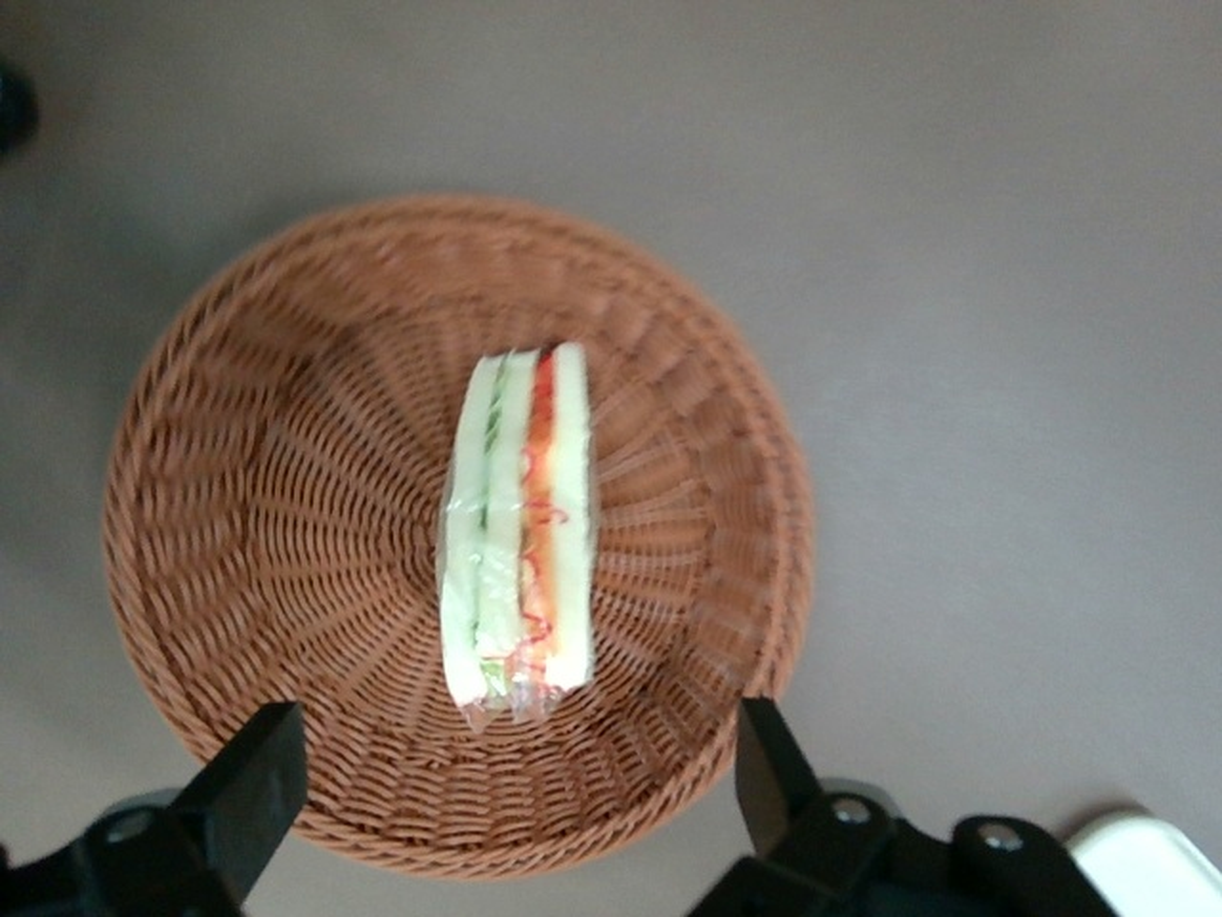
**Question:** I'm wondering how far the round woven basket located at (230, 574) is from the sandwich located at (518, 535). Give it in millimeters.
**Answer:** approx. 165mm

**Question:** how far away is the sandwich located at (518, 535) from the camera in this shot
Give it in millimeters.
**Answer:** approx. 265mm

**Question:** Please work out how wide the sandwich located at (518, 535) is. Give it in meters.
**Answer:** approx. 0.056m

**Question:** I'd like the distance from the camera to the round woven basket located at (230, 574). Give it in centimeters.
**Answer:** approx. 34.2cm

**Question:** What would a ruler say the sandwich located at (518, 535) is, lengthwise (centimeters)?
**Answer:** approx. 14.9cm

